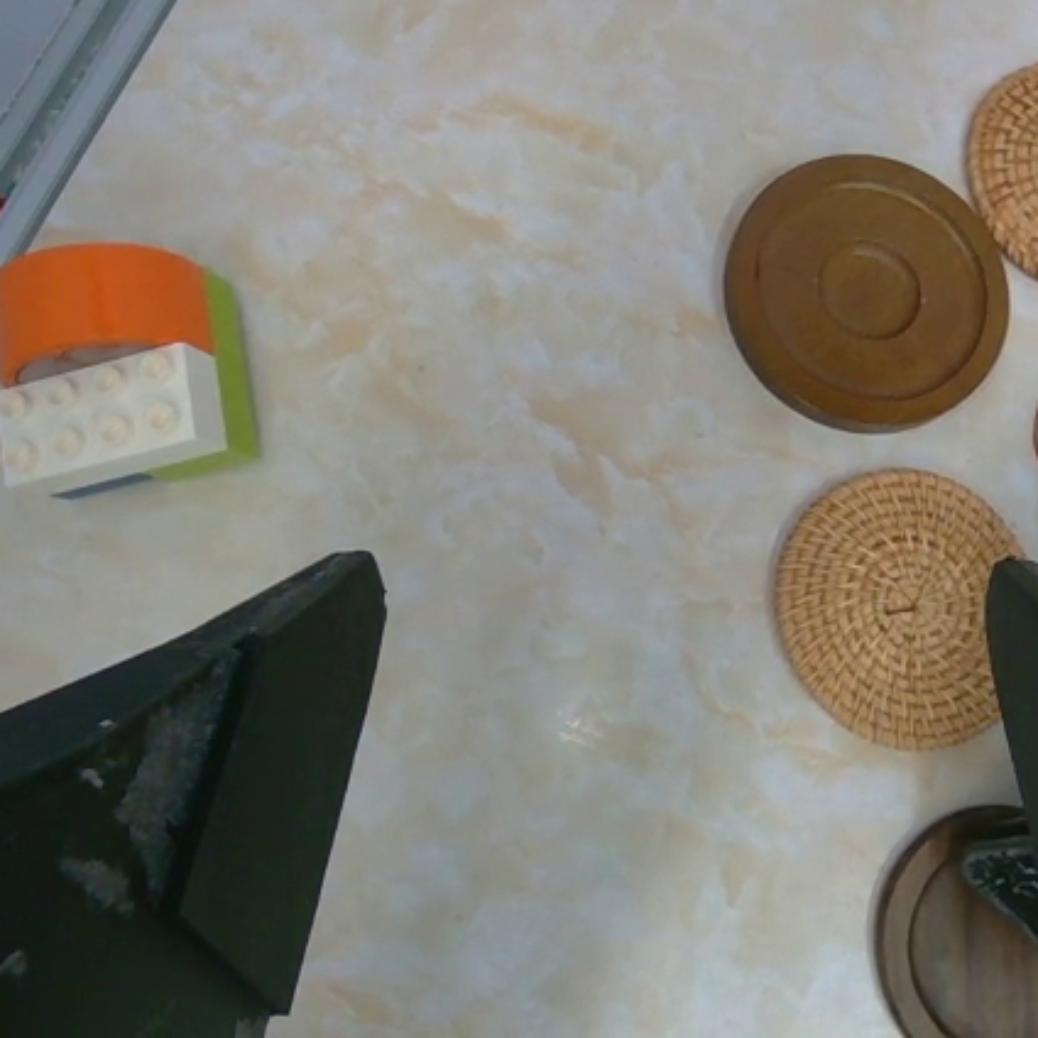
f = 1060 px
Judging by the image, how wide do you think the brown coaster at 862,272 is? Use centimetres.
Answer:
10.9 cm
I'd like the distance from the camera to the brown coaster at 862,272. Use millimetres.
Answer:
404 mm
